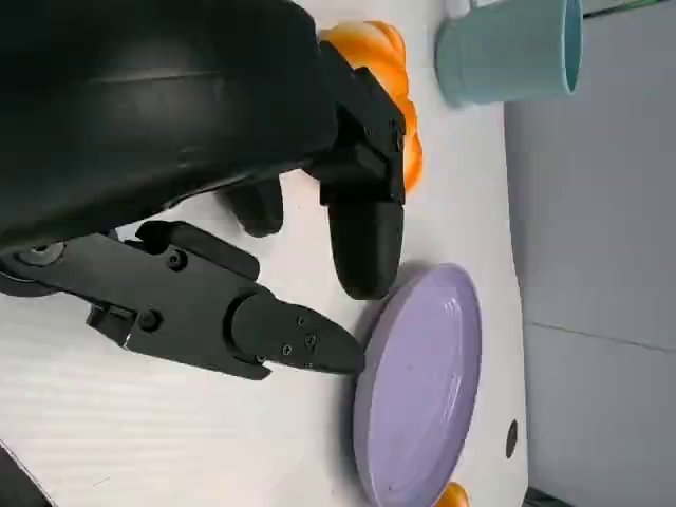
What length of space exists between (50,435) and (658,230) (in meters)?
0.536

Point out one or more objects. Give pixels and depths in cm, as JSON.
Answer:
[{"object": "empty purple plate", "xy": [423, 392], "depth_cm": 34.5}, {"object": "teal mug", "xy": [512, 48], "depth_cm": 27.1}]

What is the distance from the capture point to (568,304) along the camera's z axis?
1.765 ft

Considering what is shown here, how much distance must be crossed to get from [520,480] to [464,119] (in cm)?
58.3

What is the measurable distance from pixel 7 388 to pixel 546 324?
1.929 ft

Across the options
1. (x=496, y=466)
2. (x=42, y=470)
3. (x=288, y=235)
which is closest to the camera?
(x=42, y=470)

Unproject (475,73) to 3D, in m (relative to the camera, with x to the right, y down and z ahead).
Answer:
(0.095, -0.131, 0.296)

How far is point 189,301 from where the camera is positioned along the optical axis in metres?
0.093

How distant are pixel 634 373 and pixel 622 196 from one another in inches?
9.32

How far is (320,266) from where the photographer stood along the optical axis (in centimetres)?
23.7

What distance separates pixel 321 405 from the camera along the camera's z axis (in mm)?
248

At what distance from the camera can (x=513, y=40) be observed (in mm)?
268

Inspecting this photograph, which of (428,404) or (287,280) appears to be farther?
(428,404)

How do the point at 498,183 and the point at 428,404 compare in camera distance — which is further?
the point at 498,183

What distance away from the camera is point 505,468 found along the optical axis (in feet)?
1.913

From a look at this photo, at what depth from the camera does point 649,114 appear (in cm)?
39.9

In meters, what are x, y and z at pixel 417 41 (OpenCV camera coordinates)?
(0.054, -0.156, 0.300)

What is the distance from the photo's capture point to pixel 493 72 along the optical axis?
11.31 inches
